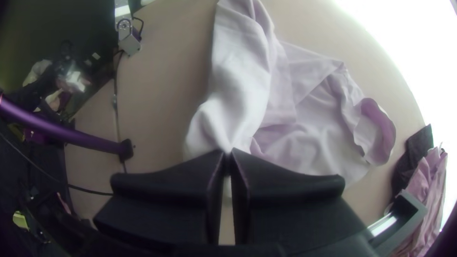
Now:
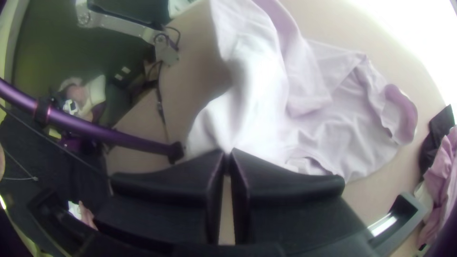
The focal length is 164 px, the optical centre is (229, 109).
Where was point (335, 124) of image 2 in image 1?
[299, 138]
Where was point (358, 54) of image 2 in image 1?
[334, 62]
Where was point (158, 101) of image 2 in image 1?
[114, 93]
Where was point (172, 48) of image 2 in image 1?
[133, 37]
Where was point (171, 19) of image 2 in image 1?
[141, 6]
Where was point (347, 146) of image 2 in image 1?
[311, 163]
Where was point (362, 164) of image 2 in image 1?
hidden
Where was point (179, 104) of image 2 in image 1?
[133, 99]
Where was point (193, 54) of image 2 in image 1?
[154, 45]
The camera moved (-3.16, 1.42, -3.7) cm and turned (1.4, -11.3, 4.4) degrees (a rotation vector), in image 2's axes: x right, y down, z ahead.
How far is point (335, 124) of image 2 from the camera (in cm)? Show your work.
Match in image 1: (299, 138)
Lens distortion: too large to triangulate
Depth ≈ 27.1 cm
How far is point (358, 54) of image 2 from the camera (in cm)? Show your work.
Match in image 1: (334, 62)
Lens distortion: too large to triangulate
Depth ≈ 28.7 cm
